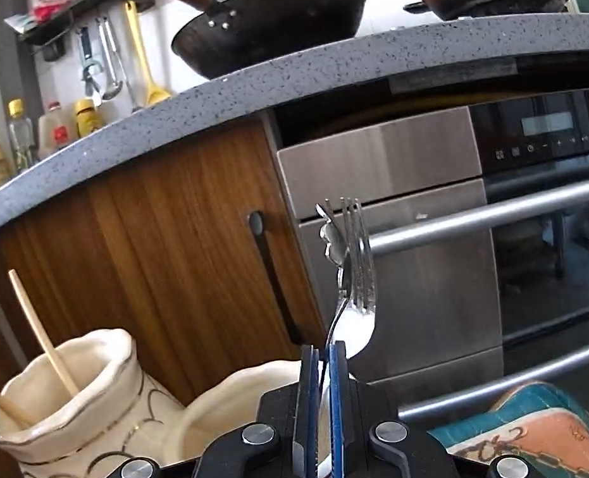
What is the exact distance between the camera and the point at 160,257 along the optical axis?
42.1cm

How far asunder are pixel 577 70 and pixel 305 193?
1.304 ft

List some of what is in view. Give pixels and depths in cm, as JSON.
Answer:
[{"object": "patterned cloth", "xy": [565, 451], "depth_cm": 17.0}, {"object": "oven", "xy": [545, 248], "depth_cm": 38.5}]

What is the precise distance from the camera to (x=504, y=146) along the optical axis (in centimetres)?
36.1

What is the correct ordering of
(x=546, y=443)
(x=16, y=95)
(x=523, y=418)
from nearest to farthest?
(x=546, y=443)
(x=523, y=418)
(x=16, y=95)

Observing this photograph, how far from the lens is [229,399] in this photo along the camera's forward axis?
162 mm

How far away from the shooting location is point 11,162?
2.643 ft

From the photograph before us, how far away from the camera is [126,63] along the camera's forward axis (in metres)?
0.877

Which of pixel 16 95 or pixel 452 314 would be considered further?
pixel 16 95

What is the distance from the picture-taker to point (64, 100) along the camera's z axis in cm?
93.0

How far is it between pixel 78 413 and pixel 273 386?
0.086m

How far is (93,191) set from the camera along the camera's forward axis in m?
0.408

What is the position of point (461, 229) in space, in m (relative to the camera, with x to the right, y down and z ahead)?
(0.156, -0.011, 0.343)

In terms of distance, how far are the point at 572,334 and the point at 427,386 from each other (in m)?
0.216

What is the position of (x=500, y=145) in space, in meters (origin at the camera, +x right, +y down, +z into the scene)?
(0.214, -0.102, 0.361)

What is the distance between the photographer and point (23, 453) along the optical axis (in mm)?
104

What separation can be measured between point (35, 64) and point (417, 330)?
1.234 meters

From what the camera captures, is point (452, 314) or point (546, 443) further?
point (452, 314)
